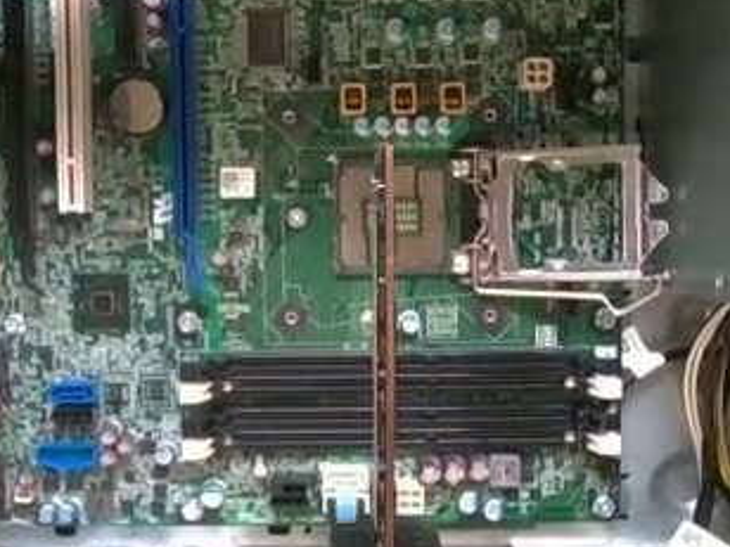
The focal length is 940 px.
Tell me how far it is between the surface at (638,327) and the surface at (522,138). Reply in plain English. It's about 86 millimeters.
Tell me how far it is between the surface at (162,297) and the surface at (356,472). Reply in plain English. It's about 98 millimeters.
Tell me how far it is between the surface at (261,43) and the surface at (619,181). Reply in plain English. It's about 140 millimeters.
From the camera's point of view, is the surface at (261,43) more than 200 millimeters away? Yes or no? yes
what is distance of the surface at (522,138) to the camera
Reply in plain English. The camera is 350 millimeters from the surface at (522,138).
